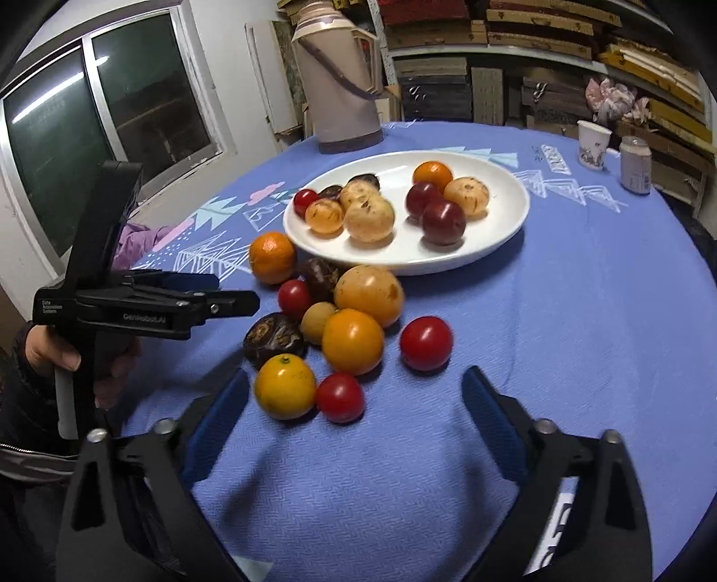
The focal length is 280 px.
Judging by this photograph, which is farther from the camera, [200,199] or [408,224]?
[200,199]

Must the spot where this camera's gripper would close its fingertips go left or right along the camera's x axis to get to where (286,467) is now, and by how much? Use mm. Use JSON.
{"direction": "left", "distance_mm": 39}

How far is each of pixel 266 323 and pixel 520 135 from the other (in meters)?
0.669

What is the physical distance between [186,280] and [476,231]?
0.915 feet

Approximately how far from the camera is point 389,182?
0.346 m

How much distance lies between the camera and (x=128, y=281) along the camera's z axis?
15.2 centimetres

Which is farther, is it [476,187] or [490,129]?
[490,129]

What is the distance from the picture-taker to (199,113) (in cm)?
110.9

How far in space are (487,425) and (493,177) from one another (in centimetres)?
29.4

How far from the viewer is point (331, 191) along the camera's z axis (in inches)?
12.10

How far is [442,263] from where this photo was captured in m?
0.181

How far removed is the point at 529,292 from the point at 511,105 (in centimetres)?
168.8

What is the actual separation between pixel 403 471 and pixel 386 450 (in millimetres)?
15

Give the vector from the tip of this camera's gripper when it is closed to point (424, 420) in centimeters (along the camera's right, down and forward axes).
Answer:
(3.7, 3.2, 0.8)

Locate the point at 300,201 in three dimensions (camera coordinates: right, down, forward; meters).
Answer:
(-0.058, -0.100, 0.281)

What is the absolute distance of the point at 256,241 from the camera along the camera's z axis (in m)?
0.235

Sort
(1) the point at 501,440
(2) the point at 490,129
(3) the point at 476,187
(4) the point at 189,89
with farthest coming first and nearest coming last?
(4) the point at 189,89
(2) the point at 490,129
(3) the point at 476,187
(1) the point at 501,440

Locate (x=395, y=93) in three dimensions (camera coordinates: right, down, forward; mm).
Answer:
(223, -1089, 1184)

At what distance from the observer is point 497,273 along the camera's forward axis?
0.203m

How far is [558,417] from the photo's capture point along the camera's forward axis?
11.2 cm

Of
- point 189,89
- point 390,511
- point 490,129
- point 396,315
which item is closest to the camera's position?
point 390,511

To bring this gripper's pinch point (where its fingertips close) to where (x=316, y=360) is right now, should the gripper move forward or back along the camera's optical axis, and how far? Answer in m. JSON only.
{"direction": "forward", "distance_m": 0.053}

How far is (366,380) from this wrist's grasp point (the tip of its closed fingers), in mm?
38

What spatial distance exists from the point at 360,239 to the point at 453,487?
0.205m

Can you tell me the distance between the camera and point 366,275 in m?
0.170

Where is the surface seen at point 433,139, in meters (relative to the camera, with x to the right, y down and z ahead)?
(0.169, -0.331, 0.502)

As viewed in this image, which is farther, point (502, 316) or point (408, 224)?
point (408, 224)
